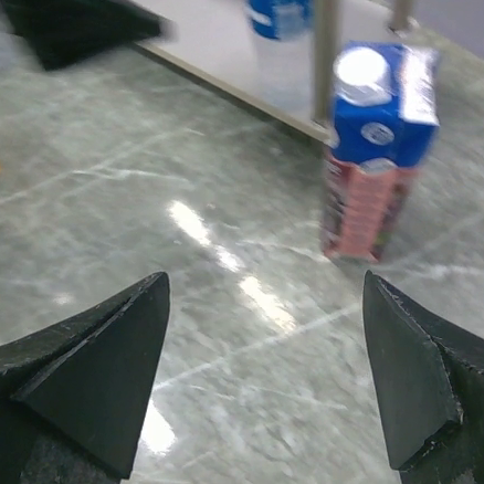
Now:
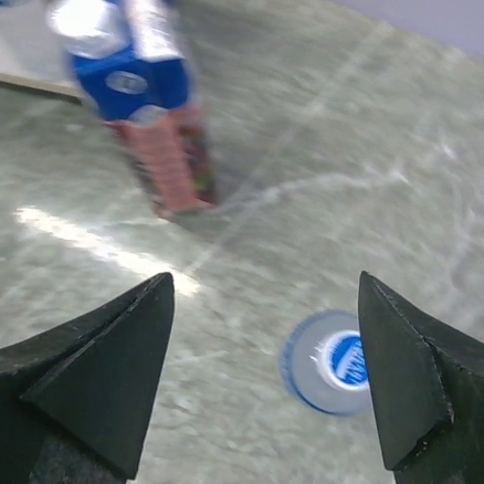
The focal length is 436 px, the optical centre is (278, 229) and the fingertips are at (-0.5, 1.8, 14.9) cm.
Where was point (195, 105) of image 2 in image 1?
[419, 169]
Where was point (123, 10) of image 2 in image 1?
[398, 72]
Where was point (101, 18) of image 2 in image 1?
[381, 74]
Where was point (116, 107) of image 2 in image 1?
[355, 152]
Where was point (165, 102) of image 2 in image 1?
[398, 159]
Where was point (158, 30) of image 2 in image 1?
[425, 96]
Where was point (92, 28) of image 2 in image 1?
[373, 81]
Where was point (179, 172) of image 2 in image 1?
[370, 223]
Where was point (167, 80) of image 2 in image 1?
[410, 140]
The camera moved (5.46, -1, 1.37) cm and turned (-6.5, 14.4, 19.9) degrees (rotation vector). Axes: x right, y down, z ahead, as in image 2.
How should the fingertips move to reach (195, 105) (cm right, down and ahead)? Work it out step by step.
Same point in image 1: (419, 169)
Lens distortion: small
With the camera's turn undone = (419, 169) rotated by (6.5, -14.4, -19.9) degrees = (273, 96)
Shift in x = 273 - 195 = 78 px
Pixels from centre = 273 - 278 = -5 px
Depth = (focal length * move right - pixels from centre * move ahead) / shift = (436 * 5.46 - (-5) * 1.37) / 78 = (2380.56 - (-6.85)) / 78 = 2387.41 / 78 = 30.6 cm
Right of the camera = (x - centre x) * depth / focal length = (195 - 278) * 30.6 / 436 = -5.8 cm
Down from the camera = (y - centre y) * depth / focal length = (105 - 229) * 30.6 / 436 = -8.7 cm
From the fingertips = (right, down, depth) - fingertips = (-5.8, -8.7, 30.6) - (-0.5, 1.8, 14.9) = (-5.3, -10.5, 15.7) cm
Between the fingers? no
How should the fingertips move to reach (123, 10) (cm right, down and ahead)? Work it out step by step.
Same point in image 1: (398, 72)
Lens distortion: small
With the camera's turn undone = (398, 72) rotated by (6.5, -14.4, -19.9) degrees = (220, 4)
Shift in x = 220 - 123 = 97 px
Pixels from centre = 220 - 278 = -58 px
Depth = (focal length * move right - pixels from centre * move ahead) / shift = (436 * 5.46 - (-58) * 1.37) / 97 = (2380.56 - (-79.46)) / 97 = 2460.02 / 97 = 25.4 cm
Right of the camera ≈ -9.2 cm
Down from the camera ≈ -12.9 cm
From the fingertips = (right, down, depth) - fingertips = (-9.2, -12.9, 25.4) - (-0.5, 1.8, 14.9) = (-8.7, -14.7, 10.5) cm
Between the fingers? no
